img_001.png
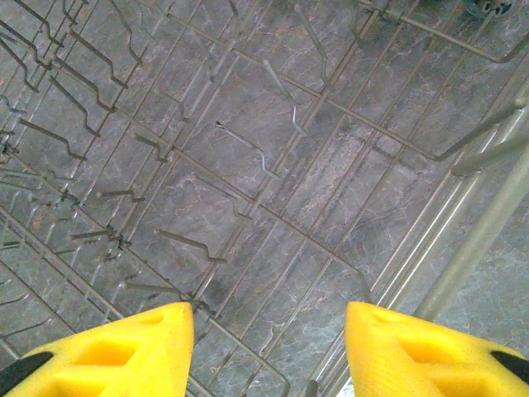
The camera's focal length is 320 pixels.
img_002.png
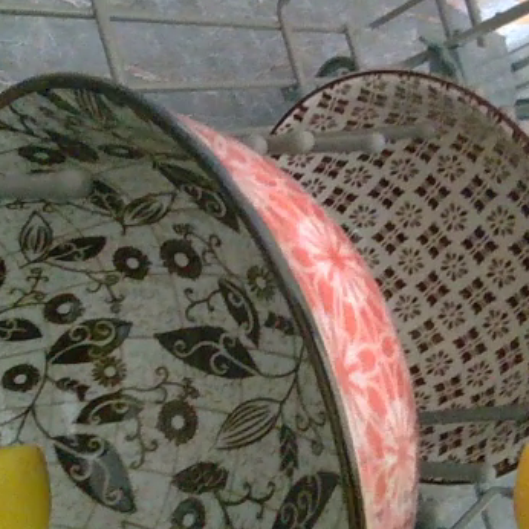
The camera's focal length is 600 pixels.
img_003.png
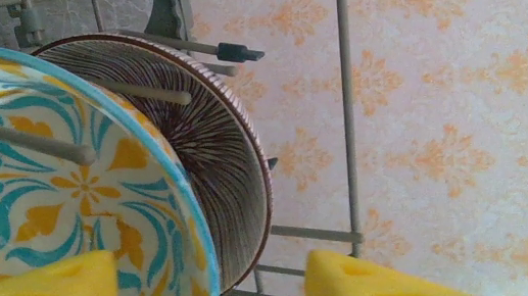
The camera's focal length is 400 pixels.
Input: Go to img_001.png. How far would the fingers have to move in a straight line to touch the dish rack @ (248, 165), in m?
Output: The dish rack @ (248, 165) lies roughly 0.243 m from the fingertips.
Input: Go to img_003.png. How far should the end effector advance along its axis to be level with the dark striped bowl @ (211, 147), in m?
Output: For the fingertips to be even with the dark striped bowl @ (211, 147), the arm must advance 0.057 m.
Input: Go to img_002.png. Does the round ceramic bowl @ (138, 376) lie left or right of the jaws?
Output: To center on the round ceramic bowl @ (138, 376), the arm must translate left.
